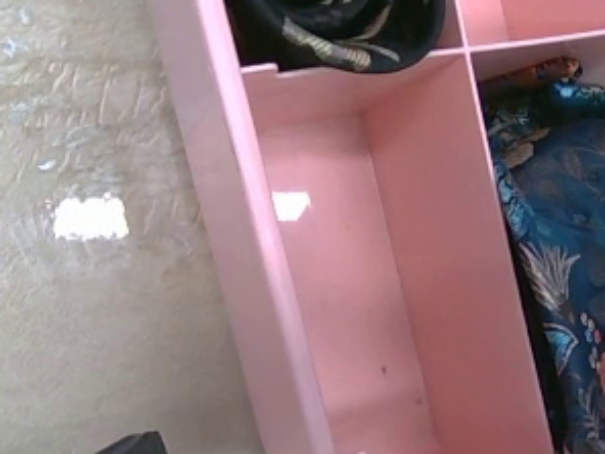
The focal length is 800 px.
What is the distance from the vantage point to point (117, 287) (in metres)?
0.225

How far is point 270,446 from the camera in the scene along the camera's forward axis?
218 mm

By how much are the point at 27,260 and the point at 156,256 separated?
0.033 metres

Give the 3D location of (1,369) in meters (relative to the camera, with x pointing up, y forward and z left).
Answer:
(-0.037, 0.214, 0.077)

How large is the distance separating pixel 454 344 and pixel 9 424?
0.395 ft

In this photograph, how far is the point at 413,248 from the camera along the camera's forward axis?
9.19 inches

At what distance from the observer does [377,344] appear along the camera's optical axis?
243mm

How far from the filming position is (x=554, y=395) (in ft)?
0.601

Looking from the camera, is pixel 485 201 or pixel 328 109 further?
pixel 328 109

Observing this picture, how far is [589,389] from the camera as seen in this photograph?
178 mm

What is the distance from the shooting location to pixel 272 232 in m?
0.147

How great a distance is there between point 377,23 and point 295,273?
0.263ft

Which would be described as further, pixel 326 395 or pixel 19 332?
pixel 326 395

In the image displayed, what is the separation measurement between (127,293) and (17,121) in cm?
5.2

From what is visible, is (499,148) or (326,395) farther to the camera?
(326,395)

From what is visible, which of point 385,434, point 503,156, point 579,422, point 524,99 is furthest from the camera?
point 385,434

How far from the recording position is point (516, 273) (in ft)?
0.605

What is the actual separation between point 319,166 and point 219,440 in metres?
0.086

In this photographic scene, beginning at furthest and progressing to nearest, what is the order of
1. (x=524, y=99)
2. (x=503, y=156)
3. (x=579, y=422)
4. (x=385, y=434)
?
1. (x=385, y=434)
2. (x=524, y=99)
3. (x=503, y=156)
4. (x=579, y=422)

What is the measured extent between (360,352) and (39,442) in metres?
0.093

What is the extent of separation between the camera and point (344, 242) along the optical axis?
243 millimetres

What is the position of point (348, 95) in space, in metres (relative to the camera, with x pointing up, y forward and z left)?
(0.034, 0.215, -0.013)

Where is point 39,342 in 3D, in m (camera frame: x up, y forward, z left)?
(-0.031, 0.218, 0.068)
